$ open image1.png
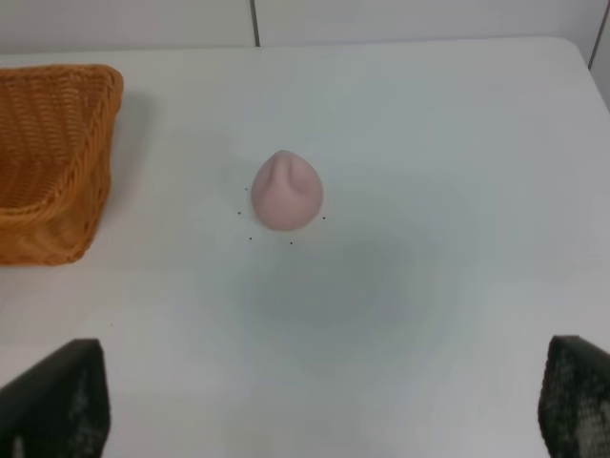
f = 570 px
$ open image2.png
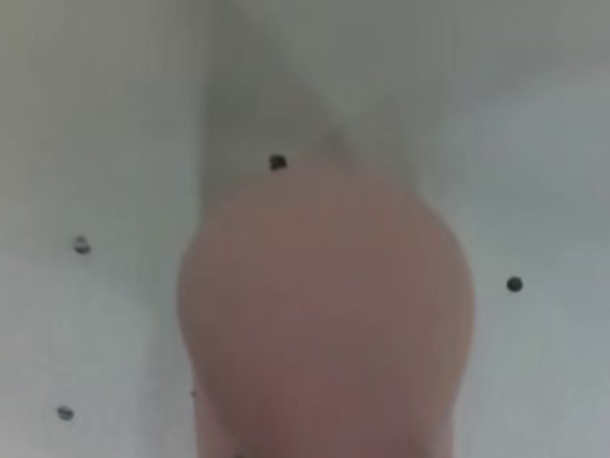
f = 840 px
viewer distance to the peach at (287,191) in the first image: 48 centimetres
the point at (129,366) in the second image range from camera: 14 centimetres
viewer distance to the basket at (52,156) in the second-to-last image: 57 centimetres
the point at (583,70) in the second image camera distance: 12 centimetres
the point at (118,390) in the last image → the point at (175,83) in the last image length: 5 centimetres
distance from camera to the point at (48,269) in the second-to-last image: 49 centimetres
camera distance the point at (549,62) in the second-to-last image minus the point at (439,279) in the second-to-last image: 18 centimetres
